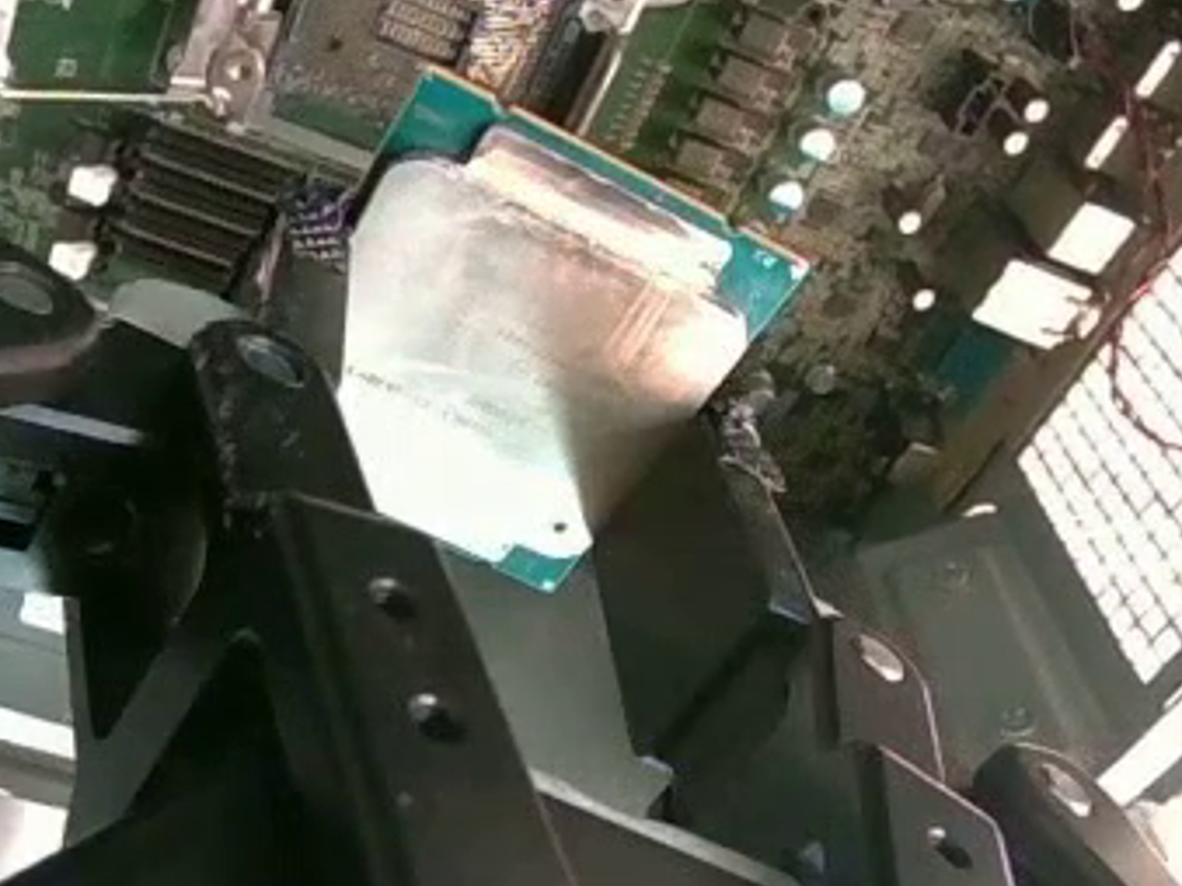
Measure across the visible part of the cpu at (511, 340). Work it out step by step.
Real size: about 3.9 cm
Opposite edges: (347, 252), (667, 424)
Size in the image = sqrt((667 - 347)^2 + (424 - 252)^2) = 363 px
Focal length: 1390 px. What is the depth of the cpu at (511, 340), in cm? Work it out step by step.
Distance from the camera = focal length * real size / size in the image = 1390 * 3.9 / 363 = 14.9 cm
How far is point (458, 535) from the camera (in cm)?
16.0
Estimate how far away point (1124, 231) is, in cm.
30.0
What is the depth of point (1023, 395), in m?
0.328
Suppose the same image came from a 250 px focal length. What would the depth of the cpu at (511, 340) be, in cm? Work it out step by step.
Distance from the camera = focal length * real size / size in the image = 250 * 3.9 / 363 = 2.7 cm
